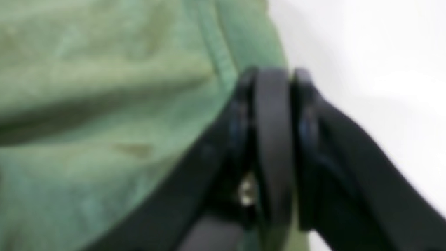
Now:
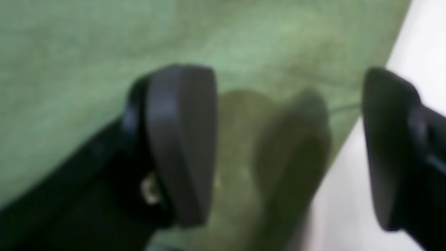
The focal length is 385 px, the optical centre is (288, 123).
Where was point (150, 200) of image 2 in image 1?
on the gripper
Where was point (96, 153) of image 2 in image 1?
on the gripper
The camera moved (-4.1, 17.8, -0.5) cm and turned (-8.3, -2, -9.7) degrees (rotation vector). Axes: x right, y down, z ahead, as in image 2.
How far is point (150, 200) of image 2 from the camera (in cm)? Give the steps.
In image 1: it moves with the camera, so can't triangulate
Depth ≈ 8.9 cm
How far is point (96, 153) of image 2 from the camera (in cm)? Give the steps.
In image 1: it moves with the camera, so can't triangulate
Depth ≈ 7.8 cm
